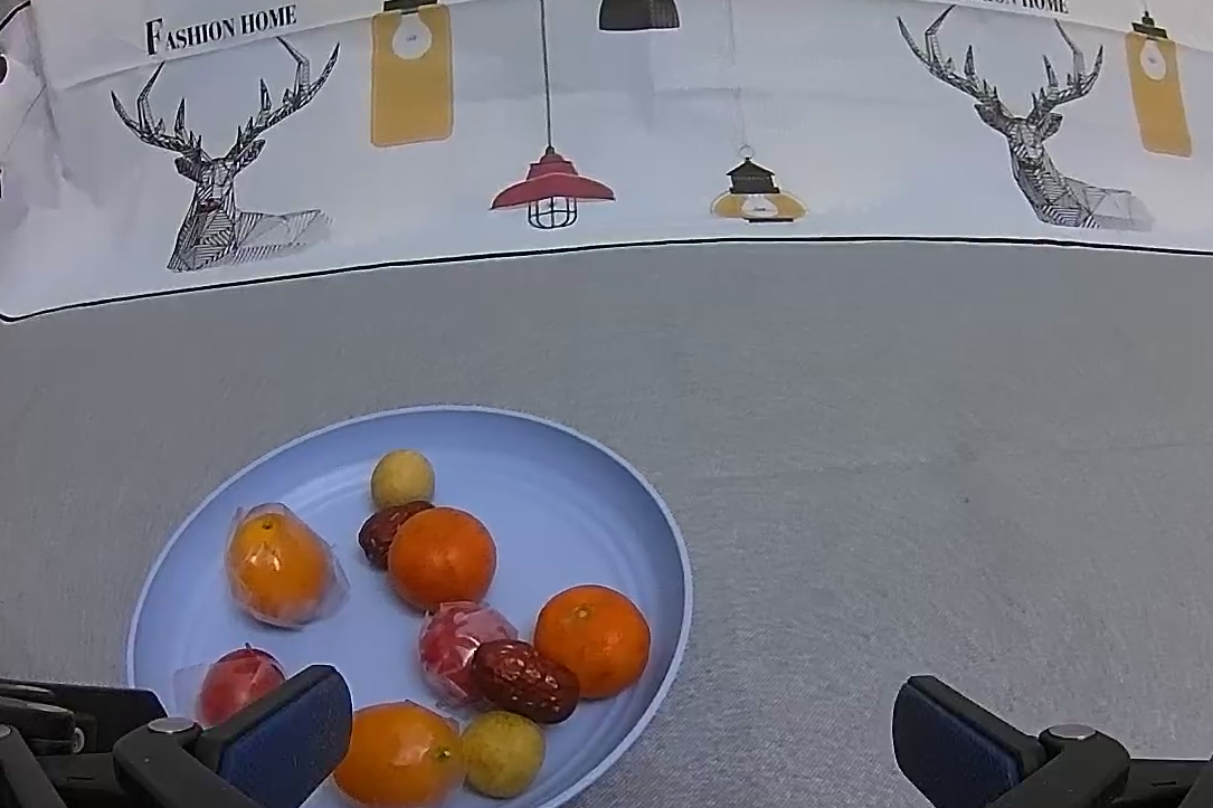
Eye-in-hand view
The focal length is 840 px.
<question>Looking at the picture, what's the actual width of the yellow fruit located at (x=503, y=749)?
A: 18.5 cm B: 4.8 cm C: 9.4 cm D: 2.4 cm</question>
<answer>D</answer>
<question>Of the yellow fruit located at (x=503, y=749) and the smooth blue plate located at (x=571, y=516), which lies nearer to the camera?
A: the smooth blue plate B: the yellow fruit</question>
<answer>B</answer>
